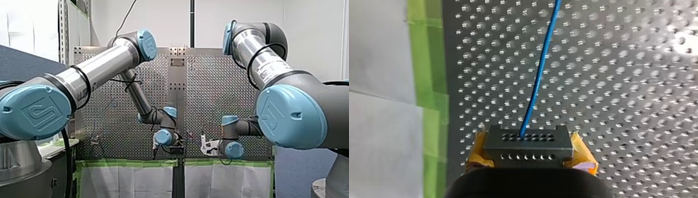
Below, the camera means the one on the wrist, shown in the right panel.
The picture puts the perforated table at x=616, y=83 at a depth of 31.1 cm.
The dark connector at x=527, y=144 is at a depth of 11.6 cm.
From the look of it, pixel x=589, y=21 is 29.6 cm from the camera.
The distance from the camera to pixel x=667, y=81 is 30.0 cm.
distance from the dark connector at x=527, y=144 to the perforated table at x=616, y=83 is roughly 23.1 cm
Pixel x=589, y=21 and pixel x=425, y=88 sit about 24.5 cm from each other.
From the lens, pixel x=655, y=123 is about 31.7 cm away.
